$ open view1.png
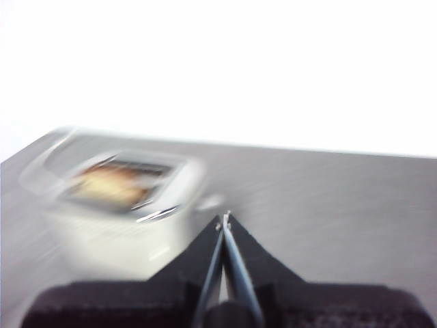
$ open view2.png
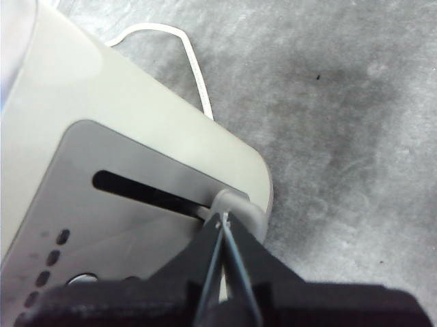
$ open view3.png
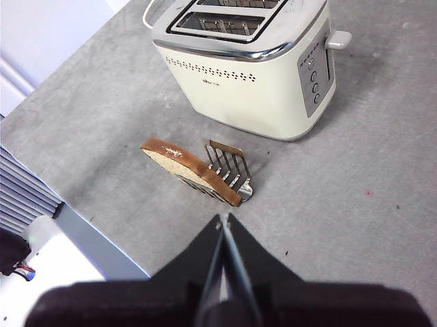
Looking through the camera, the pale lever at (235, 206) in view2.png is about 136 millimeters away.
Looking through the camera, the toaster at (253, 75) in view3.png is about 375 millimeters away.
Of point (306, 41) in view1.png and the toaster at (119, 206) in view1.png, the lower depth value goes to the toaster at (119, 206) in view1.png.
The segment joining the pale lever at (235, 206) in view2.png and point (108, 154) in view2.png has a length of 60 millimeters.
